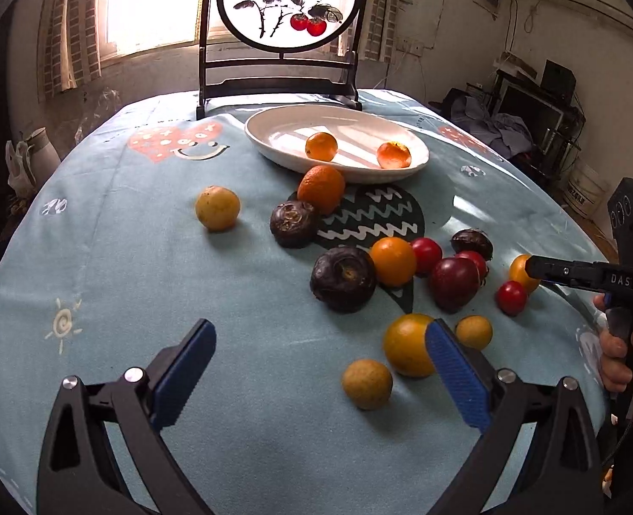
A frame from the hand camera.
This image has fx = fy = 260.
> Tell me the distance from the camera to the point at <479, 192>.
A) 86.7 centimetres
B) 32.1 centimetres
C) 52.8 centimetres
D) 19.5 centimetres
B
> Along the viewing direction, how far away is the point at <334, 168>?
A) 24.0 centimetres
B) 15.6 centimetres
A
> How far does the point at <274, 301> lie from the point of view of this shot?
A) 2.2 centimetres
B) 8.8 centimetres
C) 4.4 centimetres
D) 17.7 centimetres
D
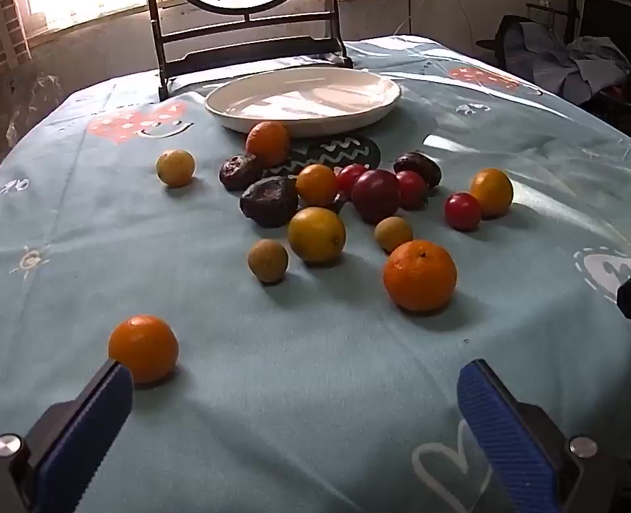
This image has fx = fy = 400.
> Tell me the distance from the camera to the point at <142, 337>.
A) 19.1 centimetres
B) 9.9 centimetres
A
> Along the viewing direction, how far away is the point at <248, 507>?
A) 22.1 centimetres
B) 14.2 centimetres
B
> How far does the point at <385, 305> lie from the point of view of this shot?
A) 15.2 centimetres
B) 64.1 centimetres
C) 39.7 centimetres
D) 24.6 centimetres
D
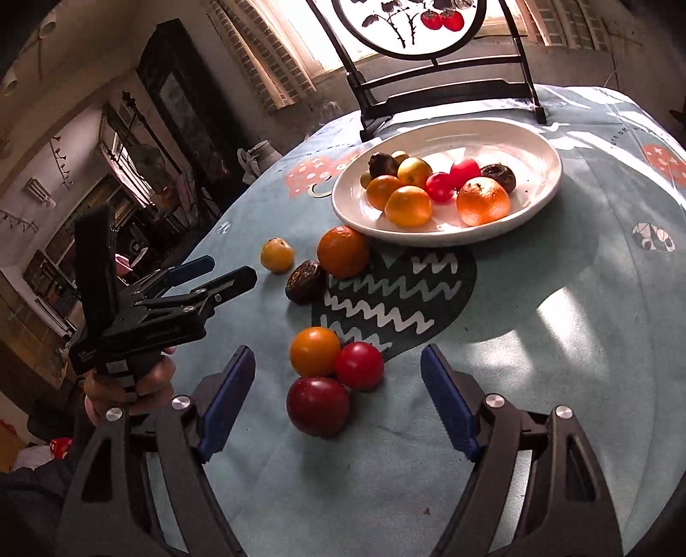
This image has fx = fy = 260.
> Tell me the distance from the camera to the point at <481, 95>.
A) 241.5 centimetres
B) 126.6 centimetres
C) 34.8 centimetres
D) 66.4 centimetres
C
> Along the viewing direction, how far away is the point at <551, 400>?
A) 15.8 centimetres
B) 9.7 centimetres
B
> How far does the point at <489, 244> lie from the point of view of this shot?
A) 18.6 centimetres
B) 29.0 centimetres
A
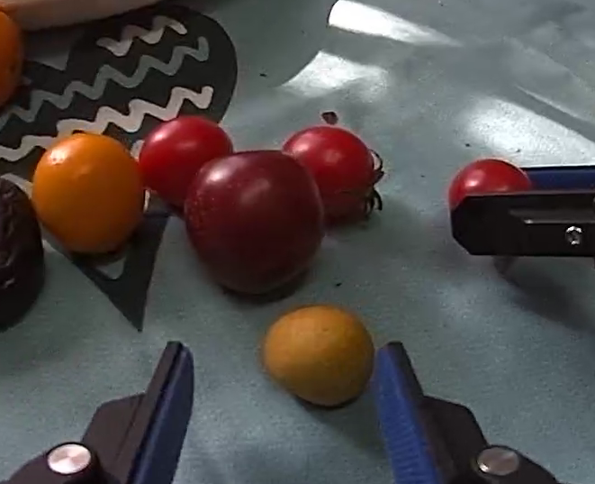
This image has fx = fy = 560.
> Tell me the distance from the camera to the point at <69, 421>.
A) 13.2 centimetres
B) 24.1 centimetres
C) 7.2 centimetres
A
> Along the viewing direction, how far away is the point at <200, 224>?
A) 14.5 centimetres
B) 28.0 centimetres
A
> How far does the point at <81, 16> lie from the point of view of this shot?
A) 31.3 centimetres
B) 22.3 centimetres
B
